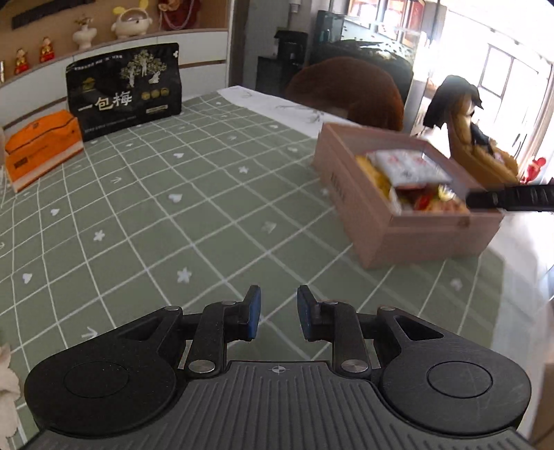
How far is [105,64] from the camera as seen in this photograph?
32.7cm

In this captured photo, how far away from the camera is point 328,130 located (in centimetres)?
30.8

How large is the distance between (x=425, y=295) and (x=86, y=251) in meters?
0.34

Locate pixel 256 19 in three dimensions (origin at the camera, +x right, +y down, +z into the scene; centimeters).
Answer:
(-24.2, -242.0, 226.6)

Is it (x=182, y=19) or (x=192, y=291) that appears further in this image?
(x=182, y=19)

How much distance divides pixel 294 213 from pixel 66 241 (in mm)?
259

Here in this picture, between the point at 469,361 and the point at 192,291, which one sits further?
the point at 192,291

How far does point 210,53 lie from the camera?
1136 mm

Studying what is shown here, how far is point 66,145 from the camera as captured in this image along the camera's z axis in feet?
1.03

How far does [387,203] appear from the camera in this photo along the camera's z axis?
20.0cm

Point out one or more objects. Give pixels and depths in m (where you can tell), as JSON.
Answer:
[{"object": "pink box", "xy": [409, 228], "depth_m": 0.204}, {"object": "white snack packet", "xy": [409, 166], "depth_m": 0.280}, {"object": "green checked tablecloth", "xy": [194, 207], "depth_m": 0.272}, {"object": "black plum bag", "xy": [126, 90], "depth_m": 0.388}, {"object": "orange box", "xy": [41, 145]}]

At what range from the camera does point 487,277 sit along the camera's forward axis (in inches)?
9.48

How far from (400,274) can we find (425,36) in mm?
2126

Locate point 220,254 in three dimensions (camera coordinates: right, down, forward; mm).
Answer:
(-51, 24, 231)

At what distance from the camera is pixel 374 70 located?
84.0 centimetres

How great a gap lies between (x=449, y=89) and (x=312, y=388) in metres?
2.09

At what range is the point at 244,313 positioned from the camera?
10.0 centimetres

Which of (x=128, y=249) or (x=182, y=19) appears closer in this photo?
(x=128, y=249)
